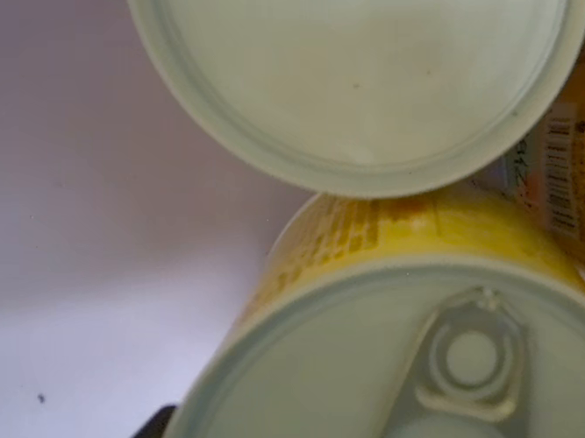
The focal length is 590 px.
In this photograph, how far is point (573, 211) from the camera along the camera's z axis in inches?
4.32

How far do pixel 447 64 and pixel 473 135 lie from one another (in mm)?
12

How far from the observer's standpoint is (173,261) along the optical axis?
0.510ft

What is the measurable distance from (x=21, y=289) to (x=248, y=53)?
0.305ft

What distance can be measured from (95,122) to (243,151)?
7.0cm

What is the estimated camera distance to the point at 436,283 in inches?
2.84

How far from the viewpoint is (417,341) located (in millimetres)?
74

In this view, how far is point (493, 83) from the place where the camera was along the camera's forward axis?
0.089 meters

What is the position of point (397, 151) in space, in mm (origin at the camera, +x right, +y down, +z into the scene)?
(17, -10, 92)

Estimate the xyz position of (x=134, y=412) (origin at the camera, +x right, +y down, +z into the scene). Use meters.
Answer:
(-0.035, 0.041, 0.161)

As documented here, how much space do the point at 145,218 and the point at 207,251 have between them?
0.016 metres

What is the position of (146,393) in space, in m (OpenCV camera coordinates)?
(-0.032, 0.037, 0.160)

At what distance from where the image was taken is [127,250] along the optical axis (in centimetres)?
15.5

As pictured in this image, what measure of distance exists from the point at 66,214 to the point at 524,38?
0.113 meters

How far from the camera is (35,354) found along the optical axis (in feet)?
0.521

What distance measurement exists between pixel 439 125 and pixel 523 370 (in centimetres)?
3.7

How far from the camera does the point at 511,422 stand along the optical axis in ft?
0.241

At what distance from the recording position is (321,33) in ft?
0.292
